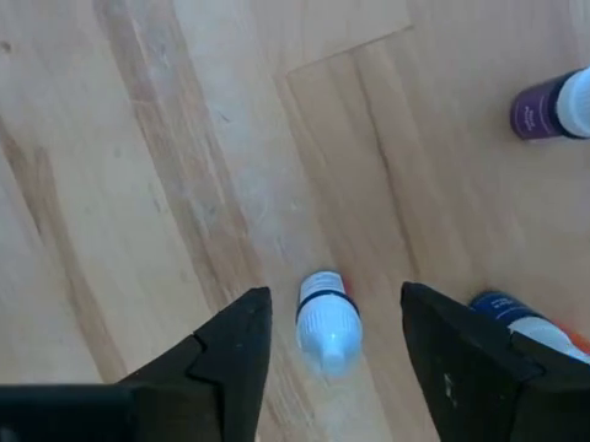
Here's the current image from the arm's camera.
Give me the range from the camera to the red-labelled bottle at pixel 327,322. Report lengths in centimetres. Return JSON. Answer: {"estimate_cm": 9.5}
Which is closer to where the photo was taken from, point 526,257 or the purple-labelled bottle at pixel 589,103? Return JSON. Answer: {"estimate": "purple-labelled bottle at pixel 589,103"}
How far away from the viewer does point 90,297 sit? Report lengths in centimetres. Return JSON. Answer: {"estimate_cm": 13.1}
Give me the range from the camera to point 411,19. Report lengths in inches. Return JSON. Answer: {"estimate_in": 4.5}
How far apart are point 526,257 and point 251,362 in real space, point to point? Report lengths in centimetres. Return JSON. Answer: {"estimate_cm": 9.4}
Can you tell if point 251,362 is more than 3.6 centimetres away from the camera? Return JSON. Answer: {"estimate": true}
